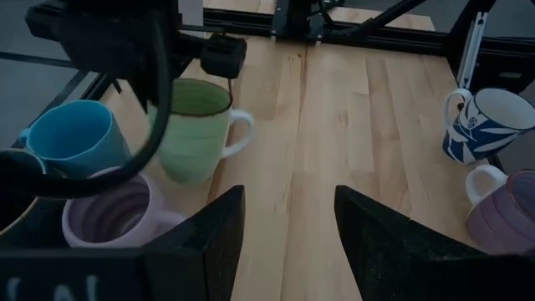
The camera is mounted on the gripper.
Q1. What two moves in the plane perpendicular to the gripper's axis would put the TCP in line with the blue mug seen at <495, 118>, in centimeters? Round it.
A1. Right: 31 cm, down: 3 cm

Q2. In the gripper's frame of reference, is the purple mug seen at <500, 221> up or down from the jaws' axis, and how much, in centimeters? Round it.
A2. Down: 14 cm

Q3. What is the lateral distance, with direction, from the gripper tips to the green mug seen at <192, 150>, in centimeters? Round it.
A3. Left: 9 cm

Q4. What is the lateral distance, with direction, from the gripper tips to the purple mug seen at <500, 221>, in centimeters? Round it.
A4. Right: 27 cm

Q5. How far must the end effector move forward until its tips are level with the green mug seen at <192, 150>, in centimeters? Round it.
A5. 18 cm

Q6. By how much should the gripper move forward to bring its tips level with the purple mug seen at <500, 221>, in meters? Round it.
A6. 0.19 m

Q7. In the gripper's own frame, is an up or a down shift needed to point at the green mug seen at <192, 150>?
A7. Down

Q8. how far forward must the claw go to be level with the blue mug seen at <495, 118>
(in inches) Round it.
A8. 11 in

